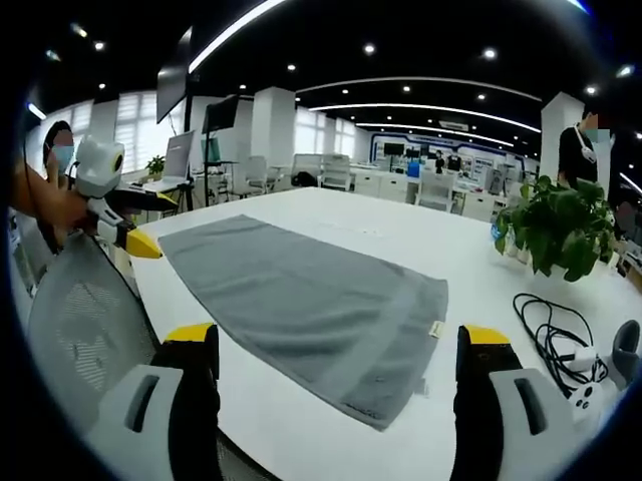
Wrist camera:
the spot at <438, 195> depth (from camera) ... 259.0 cm
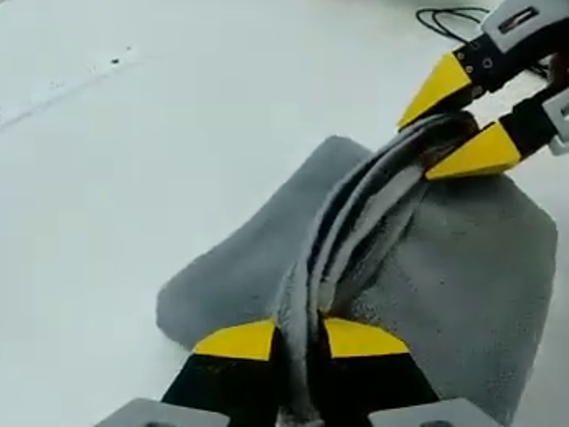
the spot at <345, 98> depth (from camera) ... 32.7 cm
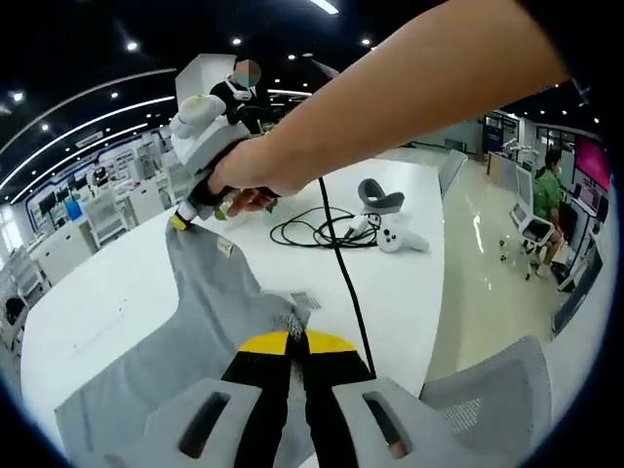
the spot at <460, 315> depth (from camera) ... 127.6 cm
